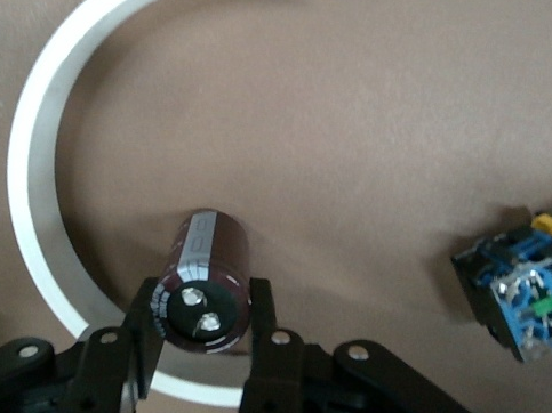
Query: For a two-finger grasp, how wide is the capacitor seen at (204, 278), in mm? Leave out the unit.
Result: 26
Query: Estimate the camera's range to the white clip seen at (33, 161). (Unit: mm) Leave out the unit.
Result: 149
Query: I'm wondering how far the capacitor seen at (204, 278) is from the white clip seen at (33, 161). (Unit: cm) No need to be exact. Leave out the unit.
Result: 7
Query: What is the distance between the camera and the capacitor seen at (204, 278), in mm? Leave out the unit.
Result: 126
